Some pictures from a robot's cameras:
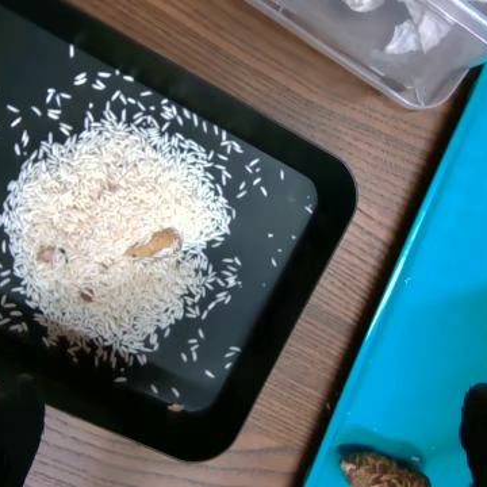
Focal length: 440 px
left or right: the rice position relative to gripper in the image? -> Left
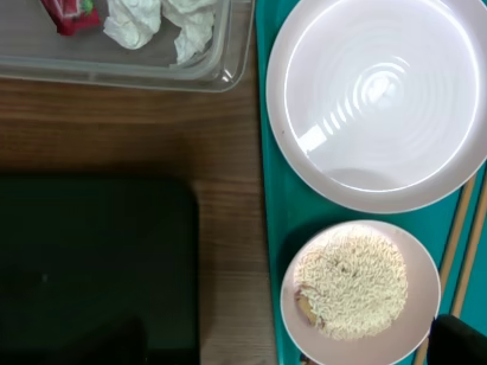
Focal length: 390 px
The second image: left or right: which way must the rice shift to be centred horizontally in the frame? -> Left
